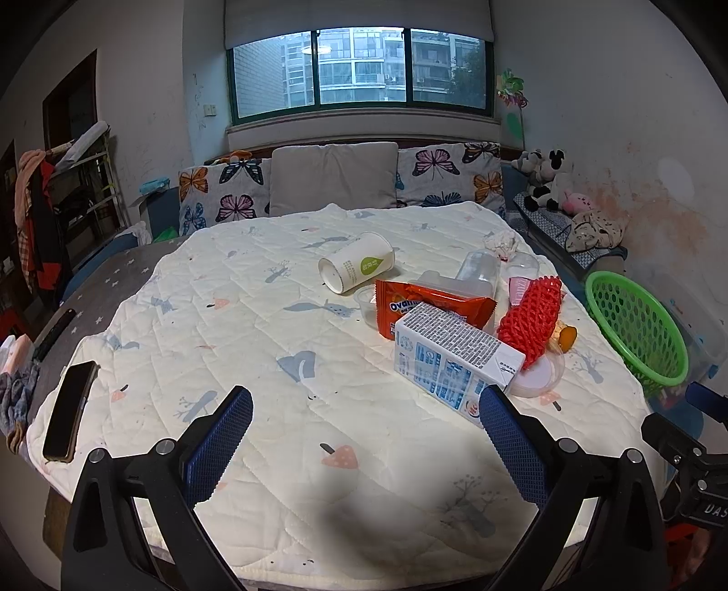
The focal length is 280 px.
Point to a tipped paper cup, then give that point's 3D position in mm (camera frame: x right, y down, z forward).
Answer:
[357,267], at (-6, -52, 353)

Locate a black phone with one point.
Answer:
(71,409)

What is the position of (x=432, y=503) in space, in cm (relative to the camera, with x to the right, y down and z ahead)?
(5.2, 14.4, 16.7)

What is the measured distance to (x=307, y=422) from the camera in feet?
0.76

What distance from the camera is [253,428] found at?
0.22 meters

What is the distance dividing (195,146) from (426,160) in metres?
1.33

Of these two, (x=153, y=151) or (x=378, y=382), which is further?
(x=153, y=151)

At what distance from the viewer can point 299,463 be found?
0.20 metres

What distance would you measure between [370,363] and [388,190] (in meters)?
1.08

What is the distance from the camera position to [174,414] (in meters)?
0.23

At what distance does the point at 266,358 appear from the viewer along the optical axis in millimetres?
294

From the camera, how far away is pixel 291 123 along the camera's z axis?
1633 millimetres

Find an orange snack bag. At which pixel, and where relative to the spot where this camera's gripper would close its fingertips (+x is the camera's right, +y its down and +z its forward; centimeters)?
(467, 306), offset (8.9, -3.7, 9.7)

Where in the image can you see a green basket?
(637,328)

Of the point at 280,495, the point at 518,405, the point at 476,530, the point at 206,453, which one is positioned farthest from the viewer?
the point at 518,405

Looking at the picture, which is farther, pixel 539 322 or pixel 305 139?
pixel 305 139

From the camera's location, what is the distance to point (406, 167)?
114.6cm

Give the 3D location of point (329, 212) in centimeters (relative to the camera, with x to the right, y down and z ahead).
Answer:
(-8.0, -23.0, 64.0)

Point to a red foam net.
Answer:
[530, 318]

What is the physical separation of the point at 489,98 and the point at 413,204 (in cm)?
147.4

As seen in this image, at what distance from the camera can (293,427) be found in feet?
0.74

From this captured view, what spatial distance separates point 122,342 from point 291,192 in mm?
1037

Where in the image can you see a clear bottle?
(478, 268)
